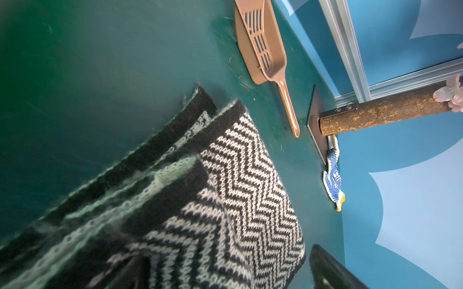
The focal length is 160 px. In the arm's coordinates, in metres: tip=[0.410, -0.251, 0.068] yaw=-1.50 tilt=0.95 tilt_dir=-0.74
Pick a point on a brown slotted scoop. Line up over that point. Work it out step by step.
Brown slotted scoop: pixel (261, 46)
Going straight down, the gripper lands at: (183, 223)
Offset right in the image: about 0.099 m
Offset up in the image: about 0.194 m
Image right, in the arm's axes = (cos(yaw), sin(yaw)) = (cos(-1.50), sin(-1.50)) = (0.071, -0.997)
Image up, in the arm's axes = (-sin(yaw), cos(yaw)) = (0.997, 0.071)
Move = offset right * image right + offset up * image up = 0.099 * (0.071, -0.997) + 0.194 * (0.997, 0.071) = (0.200, -0.085) m
Target = tip + move = (0.410, -0.251) + (0.200, -0.085) = (0.610, -0.336) m
Distance to move = sqrt(0.200^2 + (-0.085)^2) = 0.217 m
Lined up before moving (within 0.02 m)? 0.217 >= 0.02, so no
